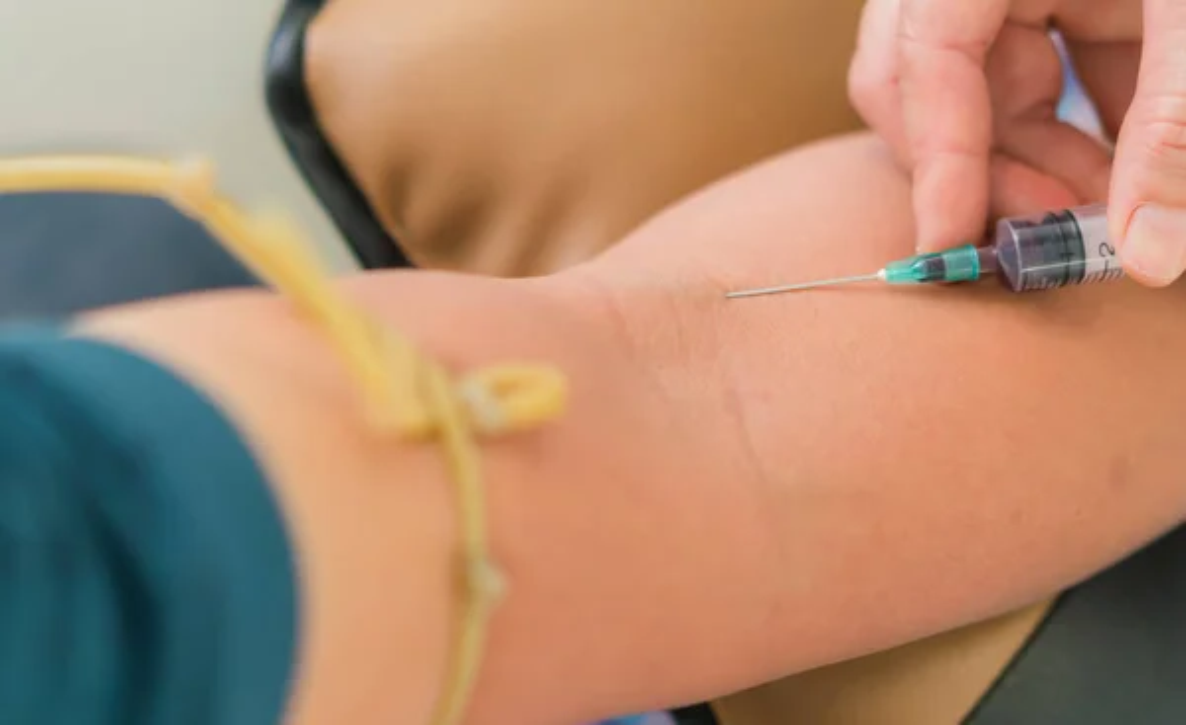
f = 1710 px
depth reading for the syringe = 358 mm
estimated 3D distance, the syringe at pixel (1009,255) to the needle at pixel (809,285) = 42 mm
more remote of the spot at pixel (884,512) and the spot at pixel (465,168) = the spot at pixel (465,168)
